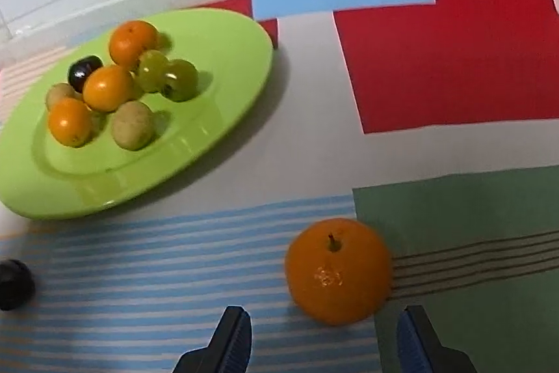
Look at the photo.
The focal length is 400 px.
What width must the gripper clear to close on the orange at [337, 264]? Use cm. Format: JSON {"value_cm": 3.9}
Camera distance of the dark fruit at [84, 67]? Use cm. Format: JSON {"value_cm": 25.3}
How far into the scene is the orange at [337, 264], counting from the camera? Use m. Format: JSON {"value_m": 0.135}
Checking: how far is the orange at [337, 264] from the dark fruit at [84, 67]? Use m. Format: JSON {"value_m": 0.255}
